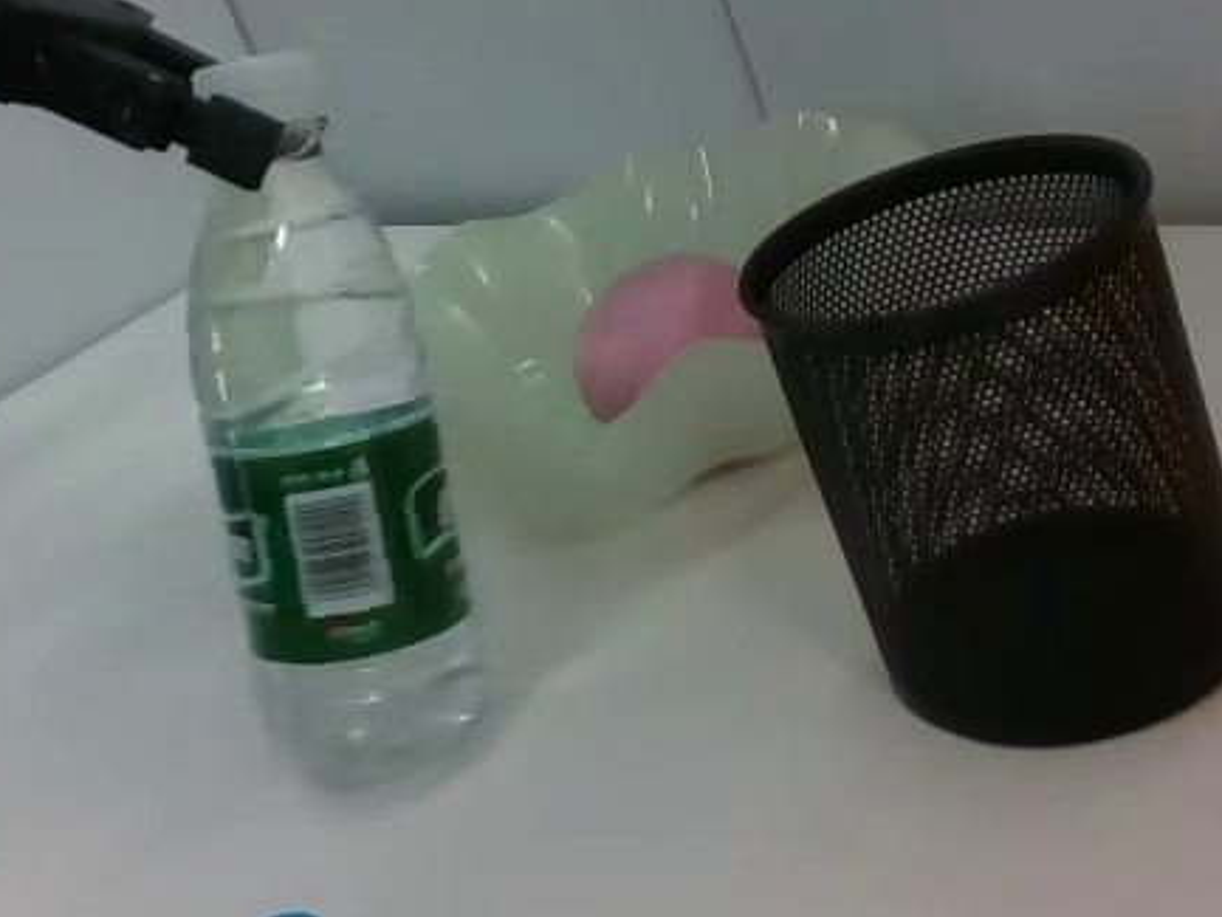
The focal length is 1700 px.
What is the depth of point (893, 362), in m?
0.329
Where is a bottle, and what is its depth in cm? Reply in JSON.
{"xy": [337, 506], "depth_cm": 42.2}
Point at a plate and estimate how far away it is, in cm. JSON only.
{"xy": [512, 365], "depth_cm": 63.3}
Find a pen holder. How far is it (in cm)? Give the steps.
Pixel: (1020, 475)
Edge pixels: (926, 159), (1074, 744)
Span in the image = √((1074 − 926)² + (744 − 159)²) = 603 px
Physical span ≈ 13.0 cm
Depth = focal length × physical span ÷ span in the image = 1700 × 13.0 ÷ 603 = 36.7 cm
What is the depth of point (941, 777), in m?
0.361
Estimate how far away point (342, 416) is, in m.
0.418
